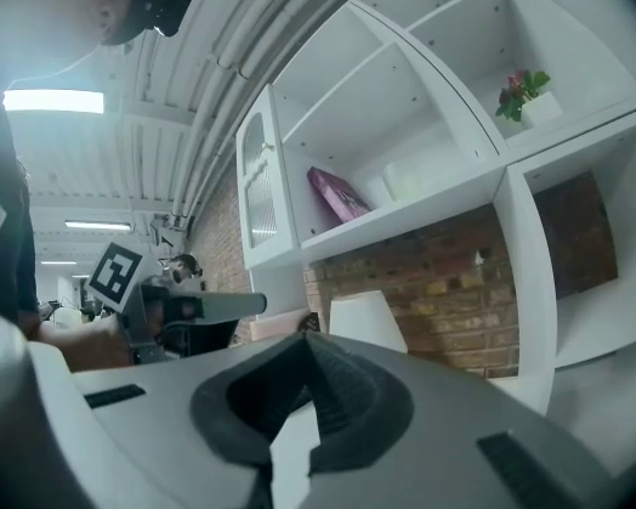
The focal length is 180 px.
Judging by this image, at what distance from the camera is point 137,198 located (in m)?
2.130

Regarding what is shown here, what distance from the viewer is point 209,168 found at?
1622mm

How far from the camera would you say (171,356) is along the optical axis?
139mm

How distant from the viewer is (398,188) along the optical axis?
0.341 m

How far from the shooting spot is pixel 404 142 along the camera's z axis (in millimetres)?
451

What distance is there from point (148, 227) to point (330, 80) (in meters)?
4.183

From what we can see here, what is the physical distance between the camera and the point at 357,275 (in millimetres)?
671

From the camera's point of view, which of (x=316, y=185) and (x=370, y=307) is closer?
(x=370, y=307)

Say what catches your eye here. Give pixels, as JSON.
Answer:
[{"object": "ceiling strip light", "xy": [51, 100]}]

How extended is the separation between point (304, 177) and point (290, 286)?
16.15 inches

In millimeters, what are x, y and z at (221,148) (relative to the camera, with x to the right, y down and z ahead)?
(-884, -974, 1412)

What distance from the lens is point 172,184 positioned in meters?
2.134

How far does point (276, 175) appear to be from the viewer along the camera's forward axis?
46.2 centimetres

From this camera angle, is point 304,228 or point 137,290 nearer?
point 137,290

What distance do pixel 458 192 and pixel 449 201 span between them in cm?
4.0

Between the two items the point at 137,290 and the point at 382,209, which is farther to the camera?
the point at 382,209

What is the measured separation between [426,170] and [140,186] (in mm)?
3320

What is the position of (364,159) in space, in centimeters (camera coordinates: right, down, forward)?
(15.4, -30.5, 54.4)
